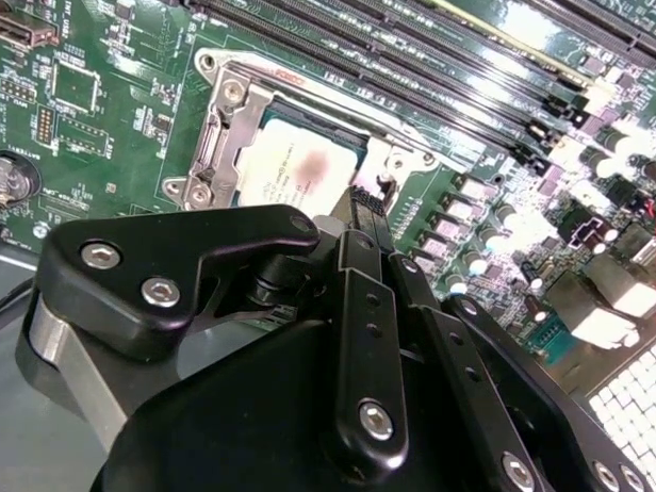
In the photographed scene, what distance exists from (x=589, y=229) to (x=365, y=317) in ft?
0.45

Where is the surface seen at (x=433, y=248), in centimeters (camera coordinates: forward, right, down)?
(18.9, 4.7, 0.1)

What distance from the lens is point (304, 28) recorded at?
146 mm

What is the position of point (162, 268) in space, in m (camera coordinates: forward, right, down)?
(0.078, -0.031, 0.004)

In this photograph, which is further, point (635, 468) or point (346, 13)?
point (346, 13)

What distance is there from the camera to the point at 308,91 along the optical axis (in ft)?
0.52

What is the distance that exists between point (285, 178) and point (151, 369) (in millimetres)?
111

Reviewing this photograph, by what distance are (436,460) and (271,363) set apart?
1.28 inches

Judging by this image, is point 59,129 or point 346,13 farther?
point 59,129

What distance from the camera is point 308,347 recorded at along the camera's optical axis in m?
0.08

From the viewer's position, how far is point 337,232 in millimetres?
131

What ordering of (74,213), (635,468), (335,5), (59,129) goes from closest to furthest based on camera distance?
(635,468) → (335,5) → (59,129) → (74,213)

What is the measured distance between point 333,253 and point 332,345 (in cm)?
4.1

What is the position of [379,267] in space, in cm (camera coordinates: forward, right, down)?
(11.4, 1.4, 0.6)

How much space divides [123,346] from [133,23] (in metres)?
0.13

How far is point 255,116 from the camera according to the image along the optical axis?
15.8 centimetres

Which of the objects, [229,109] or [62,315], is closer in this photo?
[62,315]

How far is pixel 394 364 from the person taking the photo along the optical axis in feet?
0.26

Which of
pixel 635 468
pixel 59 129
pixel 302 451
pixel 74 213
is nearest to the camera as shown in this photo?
pixel 302 451

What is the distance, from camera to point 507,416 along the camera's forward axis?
0.257ft

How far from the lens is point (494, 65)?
0.500 ft

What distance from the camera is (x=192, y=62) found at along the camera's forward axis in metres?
0.15

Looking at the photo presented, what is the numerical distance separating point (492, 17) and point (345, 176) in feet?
0.25
